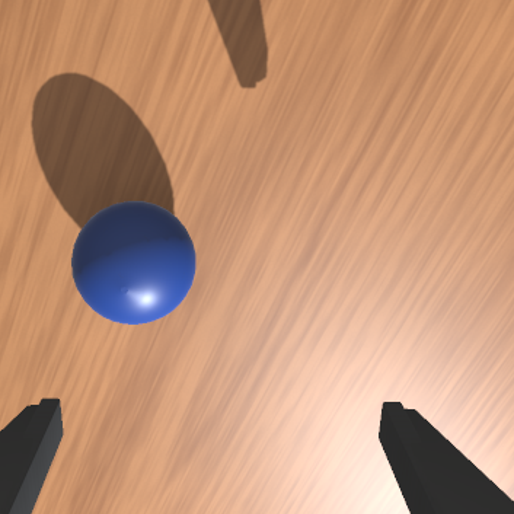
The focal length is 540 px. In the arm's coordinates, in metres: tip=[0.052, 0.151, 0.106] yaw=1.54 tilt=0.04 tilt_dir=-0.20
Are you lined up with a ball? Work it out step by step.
Ball: pixel (133, 262)
Spot straight below the gripper: (220, 299)
Error right in the image ≈ -0.027 m
Error up in the image ≈ 0.034 m
Image right, in the arm's axes = (cos(yaw), sin(yaw)) = (cos(1.54), sin(1.54)) = (0.031, 1.000)
Image up, in the arm's axes = (-sin(yaw), cos(yaw)) = (-1.000, 0.031)
Move = error right × image right + error up × image up = -0.027 × (0.031, 1.000) + 0.034 × (-1.000, 0.031) = (-0.035, -0.026) m
New position = tip + move = (0.052, 0.151) + (-0.035, -0.026) = (0.017, 0.125) m
Distance to move = √((-0.035)² + (-0.026)²) = 0.044 m
Lined up (within 0.02 m)? 0.044 ≥ 0.02, so no
